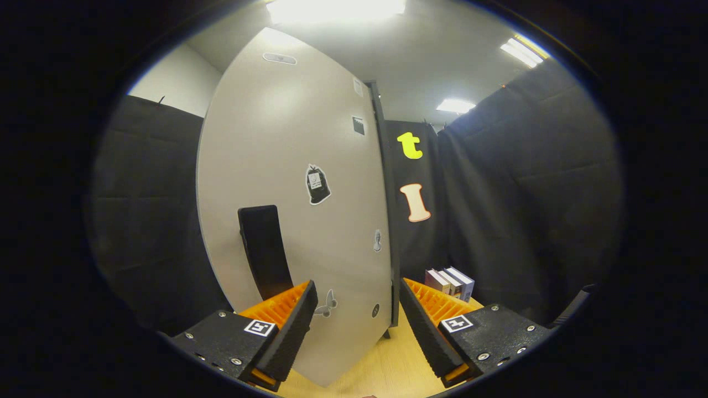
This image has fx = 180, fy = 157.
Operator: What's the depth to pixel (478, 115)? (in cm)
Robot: 68.5 cm
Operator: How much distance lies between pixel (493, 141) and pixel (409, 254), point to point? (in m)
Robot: 0.915 m
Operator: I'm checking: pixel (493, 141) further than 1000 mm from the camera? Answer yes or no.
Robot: No
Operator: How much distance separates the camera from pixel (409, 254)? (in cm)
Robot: 106.5 cm
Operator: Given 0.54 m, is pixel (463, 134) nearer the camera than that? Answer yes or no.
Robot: No
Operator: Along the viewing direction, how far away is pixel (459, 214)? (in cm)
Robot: 94.2 cm
